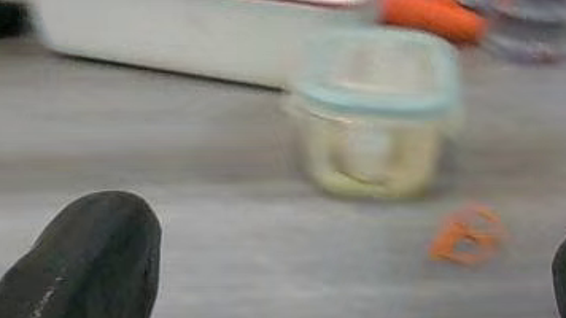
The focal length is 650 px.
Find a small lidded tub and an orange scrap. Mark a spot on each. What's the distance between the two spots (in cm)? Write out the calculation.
Small lidded tub: pixel (377, 112), depth ≈ 23.7 cm
Orange scrap: pixel (466, 237), depth ≈ 24.0 cm
Gap in the image plane ≈ 5.7 cm
Depth gap = 24.0 - 23.7 = 0.3 cm
Straight-line distance = sqrt(gap in the image plane^2 + depth gap^2) = sqrt(5.7^2 + 0.3^2) = 5.7 cm
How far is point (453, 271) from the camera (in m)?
0.22
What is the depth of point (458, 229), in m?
0.24
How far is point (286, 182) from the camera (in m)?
0.27
